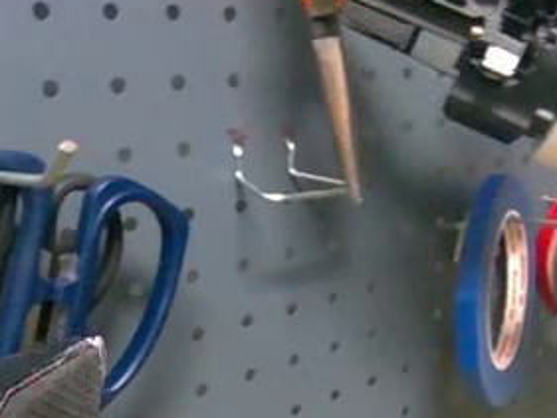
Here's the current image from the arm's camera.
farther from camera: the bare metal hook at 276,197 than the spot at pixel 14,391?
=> Yes
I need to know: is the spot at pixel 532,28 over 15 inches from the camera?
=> No
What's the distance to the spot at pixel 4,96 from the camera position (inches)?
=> About 9.8 inches from the camera.
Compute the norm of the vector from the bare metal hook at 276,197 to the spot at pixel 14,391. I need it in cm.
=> About 23.5 centimeters, straight-line.
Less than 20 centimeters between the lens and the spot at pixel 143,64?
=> No
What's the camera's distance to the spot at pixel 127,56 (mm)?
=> Close to 273 millimeters.
